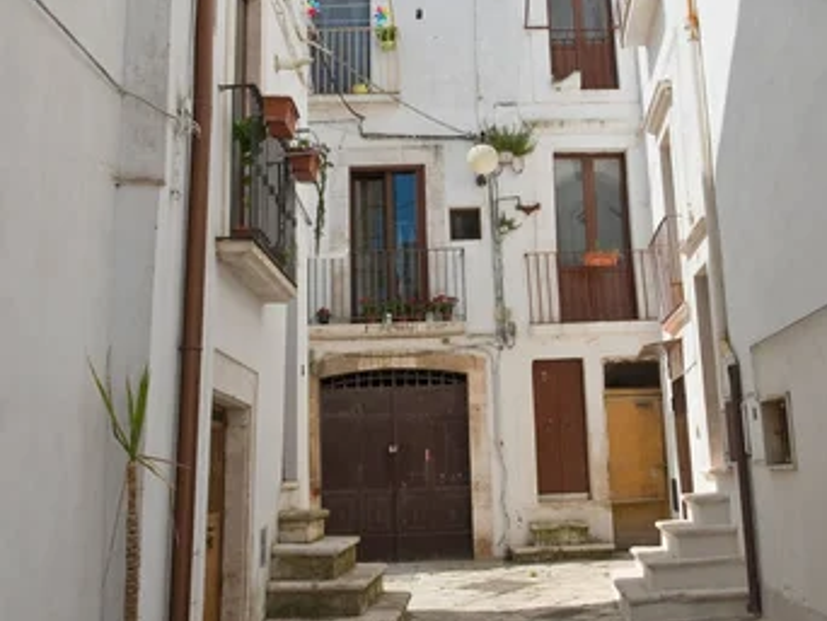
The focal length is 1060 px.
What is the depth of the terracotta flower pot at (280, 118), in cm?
758.6
